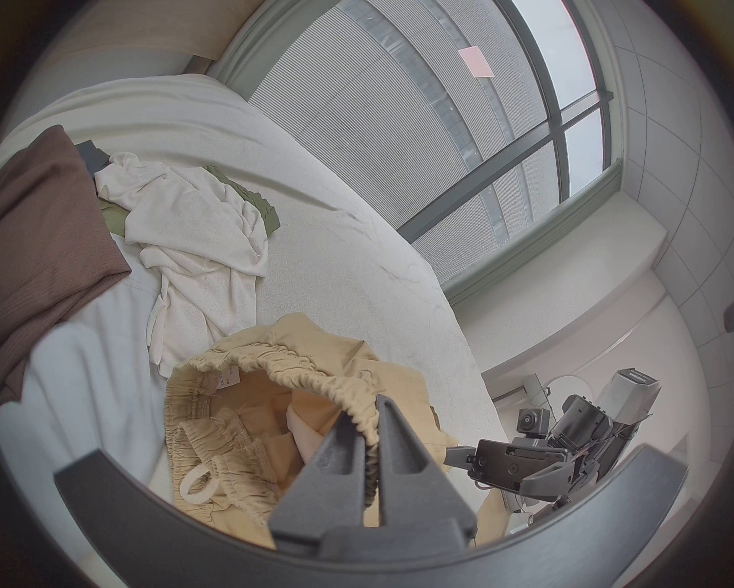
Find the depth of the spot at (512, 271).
It's about 175.9 cm away.
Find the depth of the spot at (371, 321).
It's about 42.3 cm away.
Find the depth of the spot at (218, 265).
It's about 17.2 cm away.
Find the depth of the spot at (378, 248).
It's about 74.8 cm away.
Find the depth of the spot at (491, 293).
It's about 188.5 cm away.
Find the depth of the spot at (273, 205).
It's about 37.1 cm away.
